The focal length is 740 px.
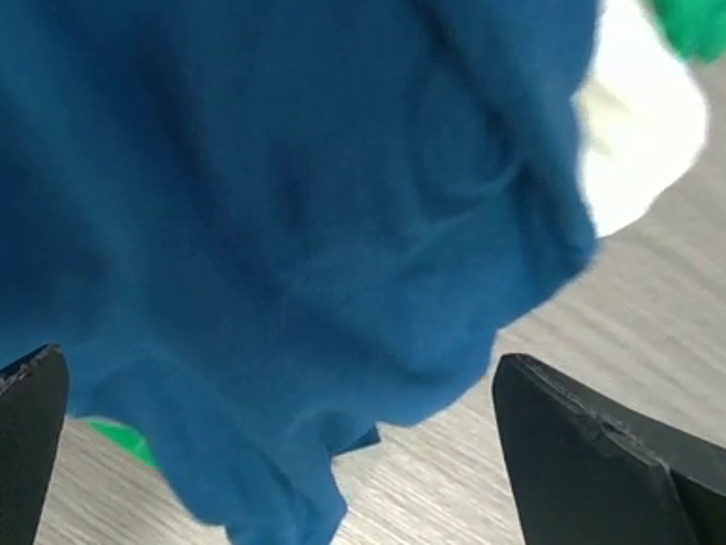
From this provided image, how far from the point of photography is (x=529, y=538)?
13.2cm

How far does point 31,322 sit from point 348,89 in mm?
104

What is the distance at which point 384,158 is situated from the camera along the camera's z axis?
177 mm

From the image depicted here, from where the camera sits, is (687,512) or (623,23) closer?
(687,512)

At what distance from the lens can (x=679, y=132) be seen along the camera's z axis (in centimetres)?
21.8

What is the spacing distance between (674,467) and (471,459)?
251mm

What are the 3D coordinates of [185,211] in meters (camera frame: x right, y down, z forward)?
(-0.044, -0.015, 0.181)

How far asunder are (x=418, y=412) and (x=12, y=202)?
12.3cm

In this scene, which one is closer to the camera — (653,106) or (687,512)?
(687,512)

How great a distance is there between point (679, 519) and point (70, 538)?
300 mm

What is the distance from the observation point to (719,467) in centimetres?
9.1

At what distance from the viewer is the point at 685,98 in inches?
8.49

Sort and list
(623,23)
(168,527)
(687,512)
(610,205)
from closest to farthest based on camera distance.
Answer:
(687,512) → (623,23) → (610,205) → (168,527)

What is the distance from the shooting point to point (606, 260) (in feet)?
1.088

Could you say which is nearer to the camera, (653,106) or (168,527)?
(653,106)

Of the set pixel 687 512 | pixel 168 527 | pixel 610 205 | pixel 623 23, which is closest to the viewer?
pixel 687 512

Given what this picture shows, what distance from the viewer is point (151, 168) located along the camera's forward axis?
0.177 m

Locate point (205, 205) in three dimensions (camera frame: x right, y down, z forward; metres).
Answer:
(-0.039, -0.017, 0.182)

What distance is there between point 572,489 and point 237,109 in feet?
0.366

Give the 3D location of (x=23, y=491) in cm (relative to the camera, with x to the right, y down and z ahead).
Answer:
(-5.7, 3.7, 11.9)

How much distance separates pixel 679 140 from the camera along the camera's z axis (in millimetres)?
219

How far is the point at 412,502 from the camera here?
332mm

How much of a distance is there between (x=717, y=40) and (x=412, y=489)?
215 mm
